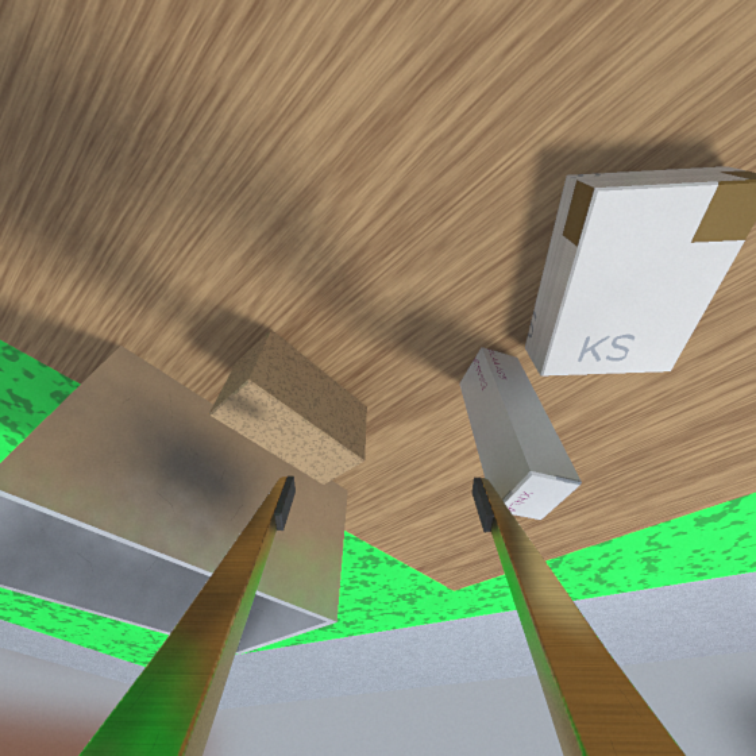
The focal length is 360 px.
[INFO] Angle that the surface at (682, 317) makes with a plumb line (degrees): 90°
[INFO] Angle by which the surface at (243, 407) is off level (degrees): 0°
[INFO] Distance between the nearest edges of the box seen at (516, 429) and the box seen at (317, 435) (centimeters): 5.0 centimeters
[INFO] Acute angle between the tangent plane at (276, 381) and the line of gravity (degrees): 0°
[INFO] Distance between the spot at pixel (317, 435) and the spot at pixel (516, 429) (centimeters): 7.9 centimeters
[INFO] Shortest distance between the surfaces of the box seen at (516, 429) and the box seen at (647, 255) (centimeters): 0.6 centimeters
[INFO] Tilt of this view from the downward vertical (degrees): 38°
